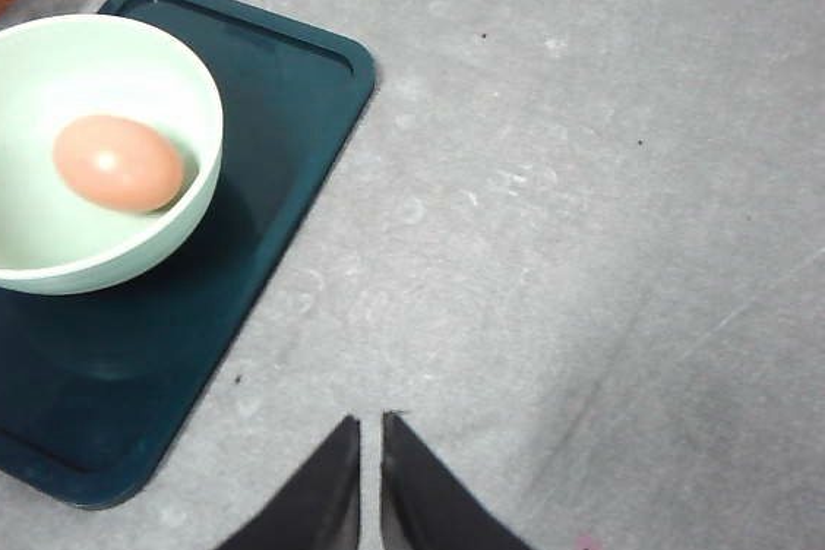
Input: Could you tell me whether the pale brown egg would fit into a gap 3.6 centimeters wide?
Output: no
